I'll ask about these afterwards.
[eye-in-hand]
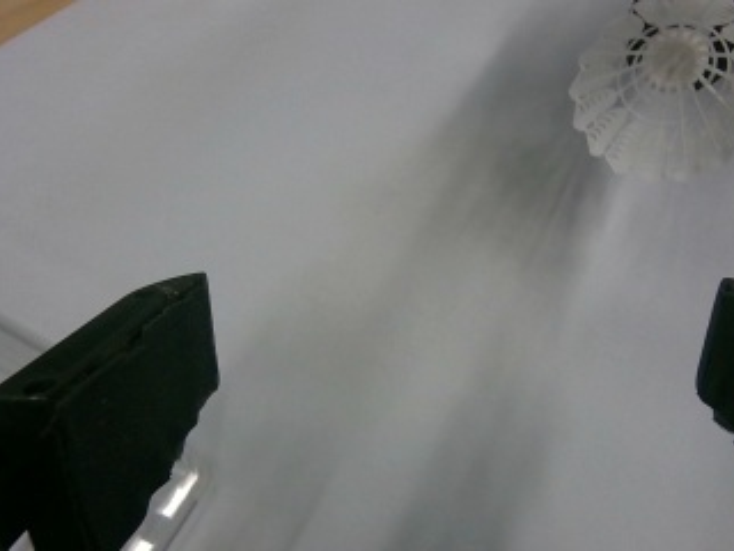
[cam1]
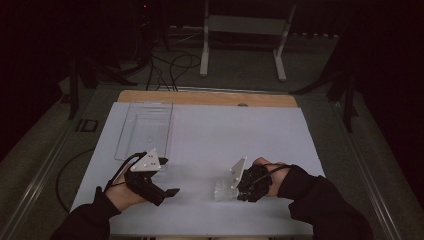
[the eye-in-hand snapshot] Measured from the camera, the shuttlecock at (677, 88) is 172 millimeters away.
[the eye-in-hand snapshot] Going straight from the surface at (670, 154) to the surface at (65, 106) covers 339 millimeters.
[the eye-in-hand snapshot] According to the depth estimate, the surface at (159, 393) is 76 millimeters from the camera.
